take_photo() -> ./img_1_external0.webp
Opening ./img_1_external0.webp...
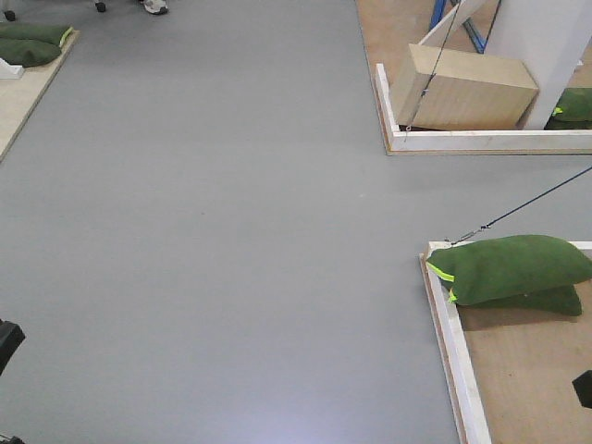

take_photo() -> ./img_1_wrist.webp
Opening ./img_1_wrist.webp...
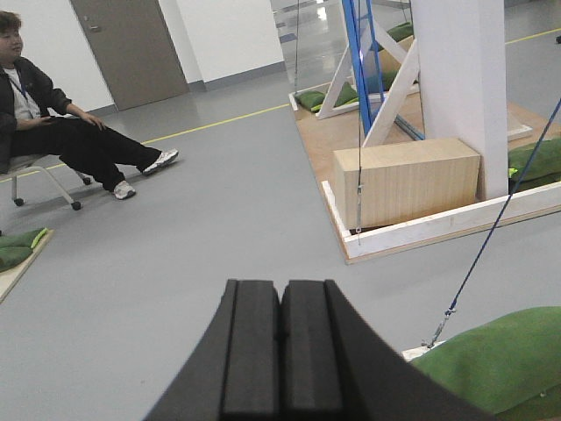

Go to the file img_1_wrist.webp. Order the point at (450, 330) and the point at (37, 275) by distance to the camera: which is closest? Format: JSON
{"value": "point at (450, 330)"}

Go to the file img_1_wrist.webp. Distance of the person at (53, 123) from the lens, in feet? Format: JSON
{"value_ft": 8.0}

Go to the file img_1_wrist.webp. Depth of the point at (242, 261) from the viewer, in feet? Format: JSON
{"value_ft": 5.9}

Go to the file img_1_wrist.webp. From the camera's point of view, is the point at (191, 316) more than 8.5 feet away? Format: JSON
{"value": false}

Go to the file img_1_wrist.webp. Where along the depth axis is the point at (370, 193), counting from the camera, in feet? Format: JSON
{"value_ft": 5.2}

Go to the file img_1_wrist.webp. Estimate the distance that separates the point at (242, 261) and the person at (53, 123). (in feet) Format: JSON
{"value_ft": 4.8}

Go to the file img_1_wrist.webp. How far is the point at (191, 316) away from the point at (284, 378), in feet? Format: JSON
{"value_ft": 5.2}

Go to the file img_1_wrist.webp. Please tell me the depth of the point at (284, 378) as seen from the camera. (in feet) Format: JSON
{"value_ft": 0.3}

